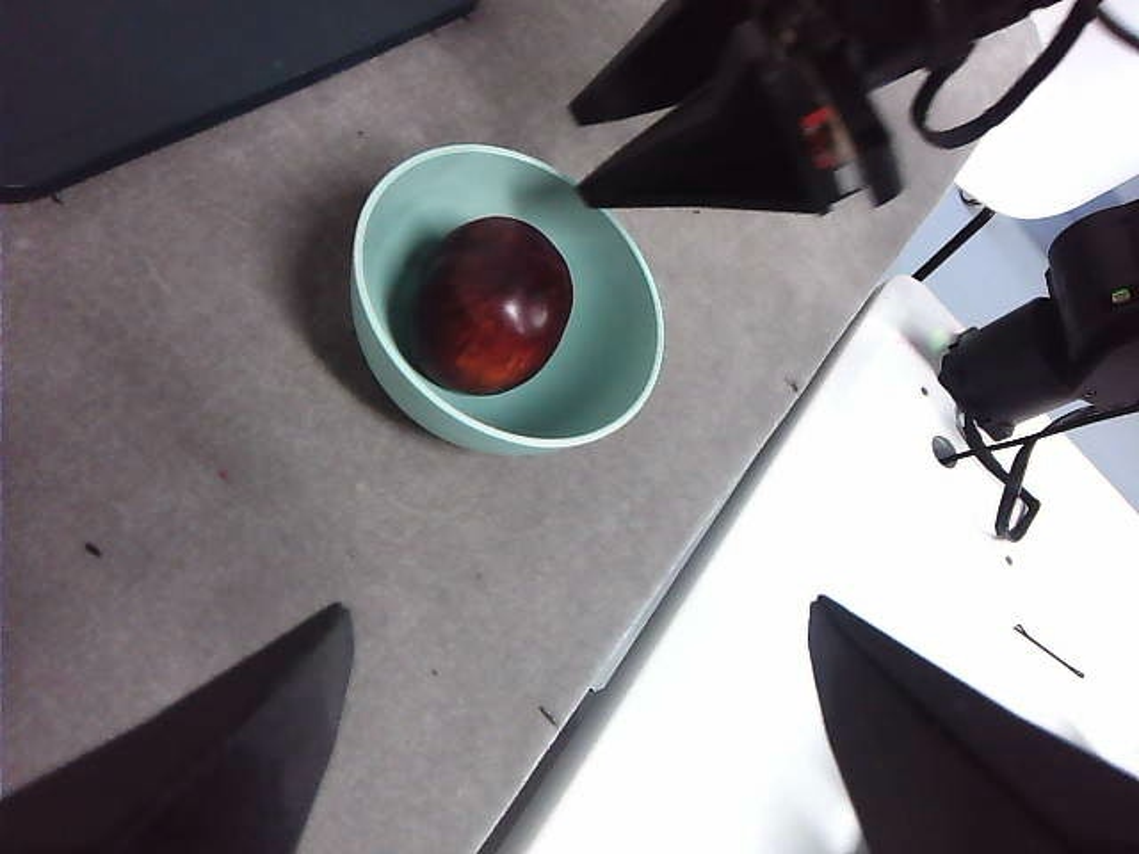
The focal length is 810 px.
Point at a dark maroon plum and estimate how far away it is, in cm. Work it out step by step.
Location: (493, 305)
Edges: (465, 392), (522, 220)
Size in the image = √((522 - 465)² + (392 - 220)²) = 181 px
Physical size ≈ 6.6 cm
Depth = focal length × physical size / size in the image = 810 × 6.6 / 181 = 29.5 cm
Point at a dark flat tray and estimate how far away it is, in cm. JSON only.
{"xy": [177, 72], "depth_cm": 30.8}
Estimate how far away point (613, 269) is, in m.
0.331
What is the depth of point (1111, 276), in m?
0.380
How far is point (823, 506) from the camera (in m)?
0.400
